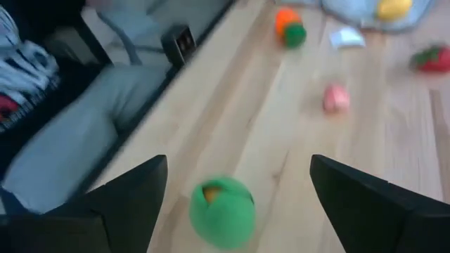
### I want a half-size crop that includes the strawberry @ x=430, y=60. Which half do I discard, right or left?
left

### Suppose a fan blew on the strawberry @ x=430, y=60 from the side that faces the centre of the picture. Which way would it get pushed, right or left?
right

